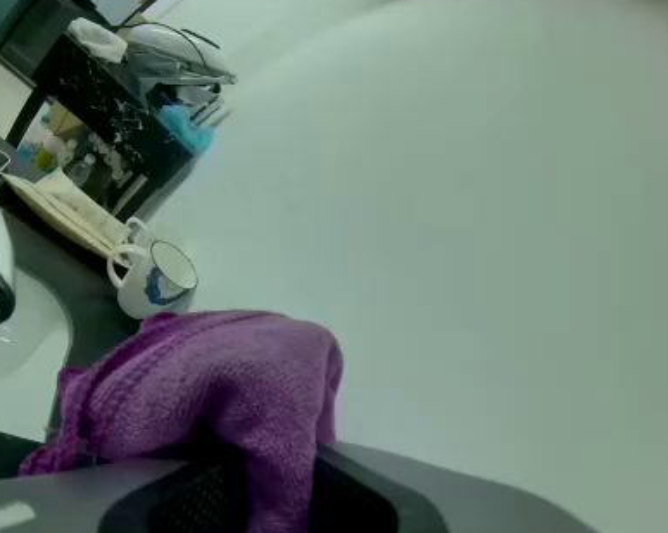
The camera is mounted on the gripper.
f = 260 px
(1) How far is pixel (68, 263) from where the picture was taken? Roughly is fine.
Solution: I'd estimate 23 cm.
(2) Let me know the depth of pixel (389, 183). Roughly is fine.
Solution: I'd estimate 26 cm.
(3) If I'm looking through this camera, how far away is the cloth near (218, 399)? Roughly is fine.
Solution: About 7 cm from the camera.
(4) depth check: pixel (418, 144) beyond pixel (342, 264)?
Solution: Yes
(5) From where this photo was taken, how far away is pixel (159, 142)? Roughly is fine.
Solution: Maybe 60 cm.
(6) What's the distance to pixel (427, 94) from the camera position? Roughly is fine.
Solution: Estimated at 33 cm.
